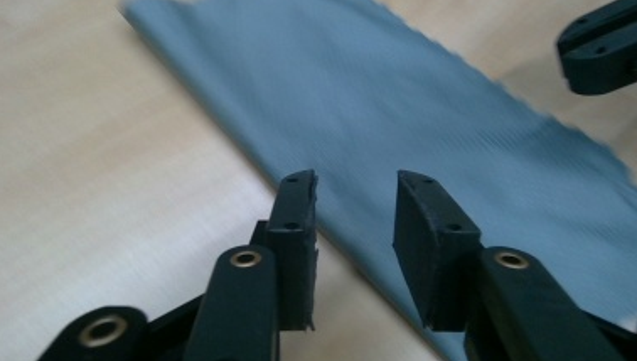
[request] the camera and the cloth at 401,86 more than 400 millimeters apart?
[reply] no
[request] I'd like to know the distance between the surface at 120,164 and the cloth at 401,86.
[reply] 13.2 centimeters
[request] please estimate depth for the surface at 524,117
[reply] 17.5 centimeters
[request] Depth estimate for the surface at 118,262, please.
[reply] 13.0 centimeters
